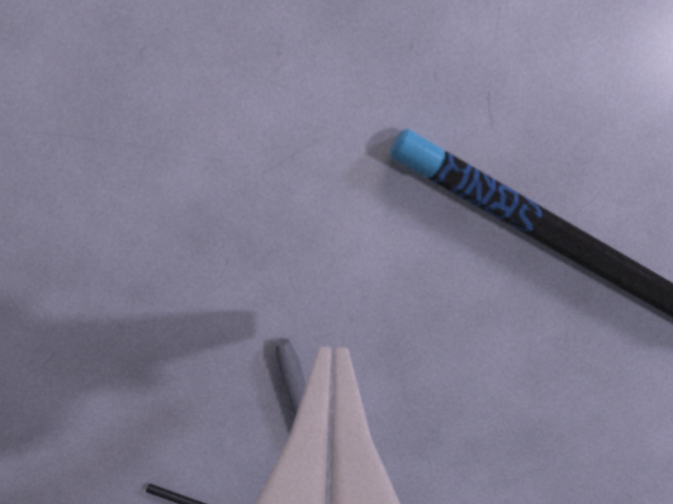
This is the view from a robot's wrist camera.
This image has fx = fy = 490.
Question: How much distance separates the camera from the pencil at (558, 234)?
A) 151 millimeters B) 45 millimeters C) 277 millimeters D) 82 millimeters
Answer: A)

Question: how far is it point (606, 151) to the pencil at (558, 234)
A) 30 millimeters B) 15 millimeters
Answer: A)

Question: Need the farther of the plug at (290, 372) and point (134, 476) from the camera.
A) the plug at (290, 372) B) point (134, 476)
Answer: B)

Question: Say whether point (606, 151) sits closer to the lens than point (536, 393) does.
A) Yes B) No
Answer: A)

Question: Point (629, 417): less than 400 millimeters from camera?
A) No B) Yes
Answer: B)

Question: From where this photo was taken, how far away is point (157, 180)?
A) 313 millimeters B) 155 millimeters
Answer: B)

Question: How far are the plug at (290, 372) and point (641, 96) from each other?
A) 90 millimeters B) 140 millimeters
Answer: B)

Question: Quick one: depth of point (641, 96)?
A) 212 millimeters B) 144 millimeters
Answer: B)

